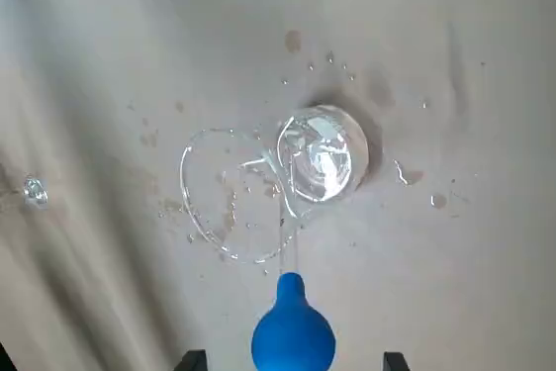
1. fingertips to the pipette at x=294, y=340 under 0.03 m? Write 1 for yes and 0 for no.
1
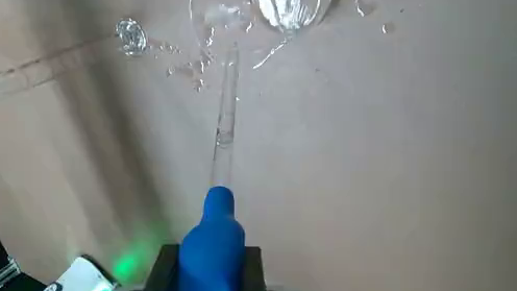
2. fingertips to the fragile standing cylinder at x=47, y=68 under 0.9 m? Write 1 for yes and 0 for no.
1
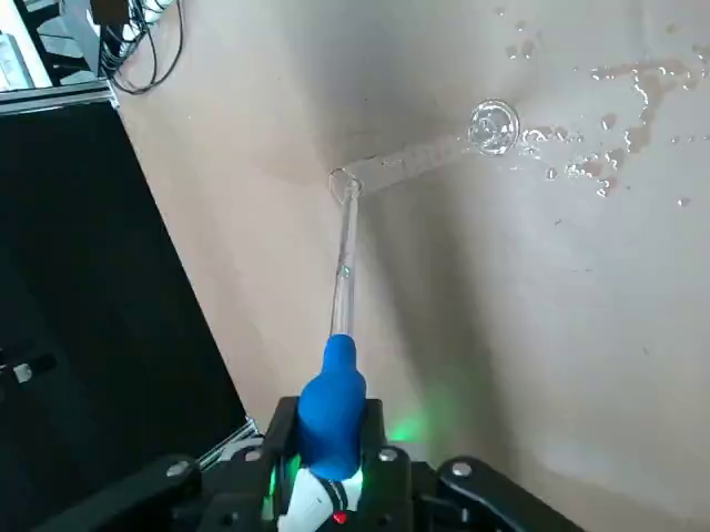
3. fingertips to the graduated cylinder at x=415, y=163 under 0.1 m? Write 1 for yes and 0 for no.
0
